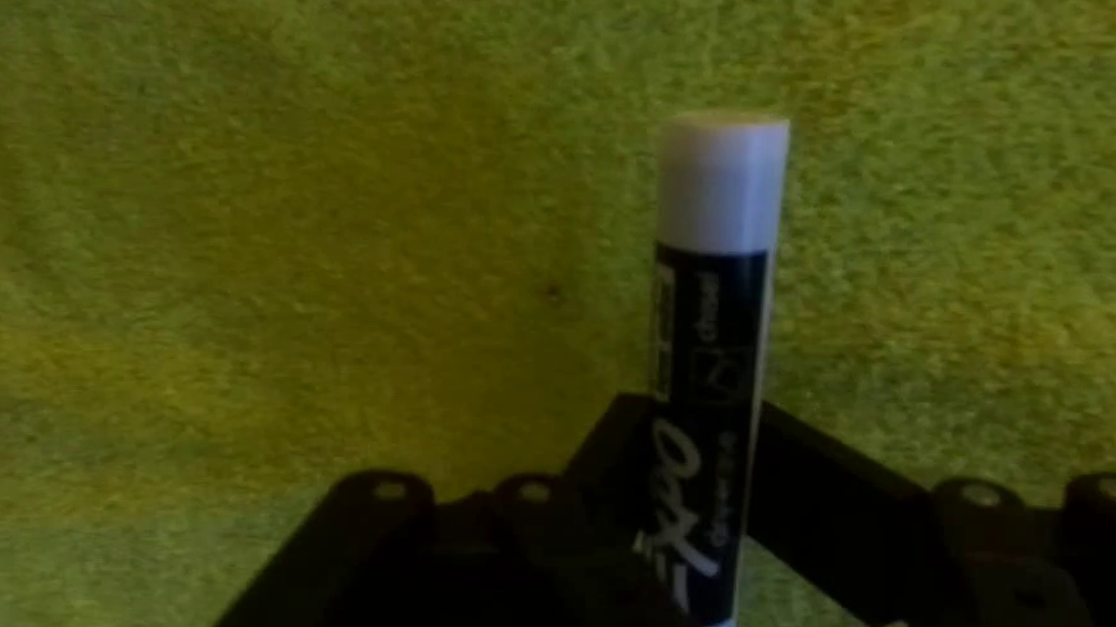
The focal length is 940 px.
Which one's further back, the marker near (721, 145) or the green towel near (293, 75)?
The green towel is the farther one.
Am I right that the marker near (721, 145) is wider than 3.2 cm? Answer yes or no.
no
